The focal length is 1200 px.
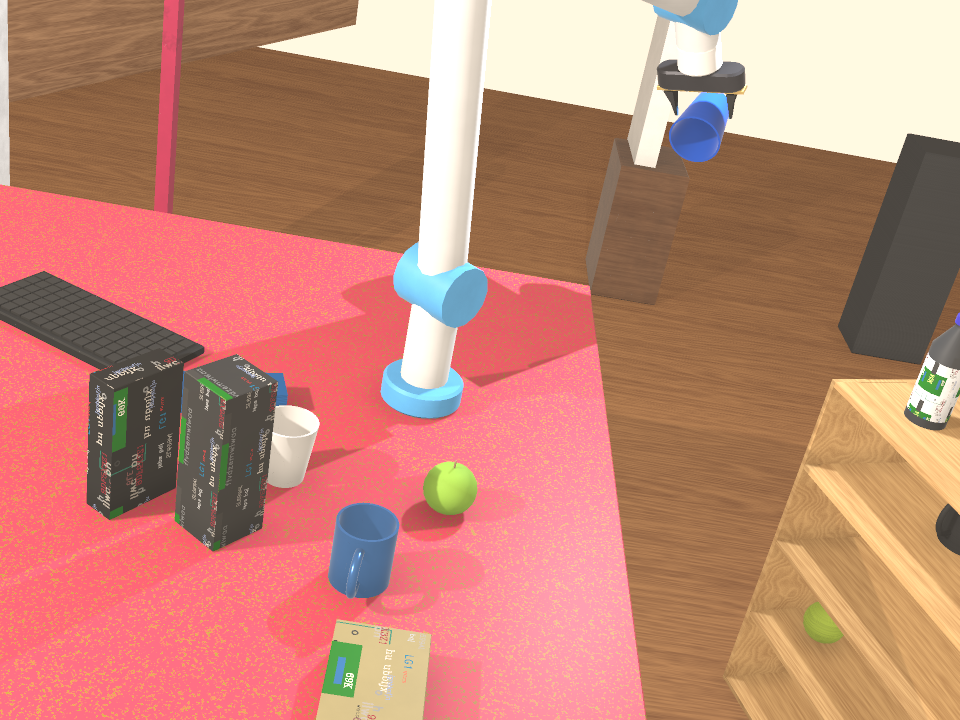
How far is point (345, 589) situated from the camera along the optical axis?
1265 millimetres

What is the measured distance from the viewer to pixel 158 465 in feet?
4.371

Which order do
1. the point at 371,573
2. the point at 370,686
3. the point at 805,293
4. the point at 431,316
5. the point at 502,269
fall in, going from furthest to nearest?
1. the point at 805,293
2. the point at 502,269
3. the point at 431,316
4. the point at 371,573
5. the point at 370,686

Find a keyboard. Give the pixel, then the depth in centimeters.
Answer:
(86, 323), 162.8 centimeters

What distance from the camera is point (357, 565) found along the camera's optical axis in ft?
3.986

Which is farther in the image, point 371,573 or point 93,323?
point 93,323

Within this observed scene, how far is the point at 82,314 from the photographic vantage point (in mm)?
1647

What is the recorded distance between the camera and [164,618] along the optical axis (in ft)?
3.905

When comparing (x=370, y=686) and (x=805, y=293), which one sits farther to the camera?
(x=805, y=293)

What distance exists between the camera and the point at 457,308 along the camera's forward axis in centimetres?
153.3

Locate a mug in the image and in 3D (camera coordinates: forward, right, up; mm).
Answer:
(362,557), at (1226, -120, -202)

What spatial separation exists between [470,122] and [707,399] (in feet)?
6.869

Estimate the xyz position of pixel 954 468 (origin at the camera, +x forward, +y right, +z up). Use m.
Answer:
(1.845, 0.731, -0.167)

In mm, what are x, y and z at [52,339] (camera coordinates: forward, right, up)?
(1587, -566, 27)

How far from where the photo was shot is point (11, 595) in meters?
1.181

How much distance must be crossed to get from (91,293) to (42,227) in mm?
259

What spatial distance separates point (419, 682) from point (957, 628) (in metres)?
1.014

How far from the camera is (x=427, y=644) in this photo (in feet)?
3.817

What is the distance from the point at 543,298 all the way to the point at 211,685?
1024 mm
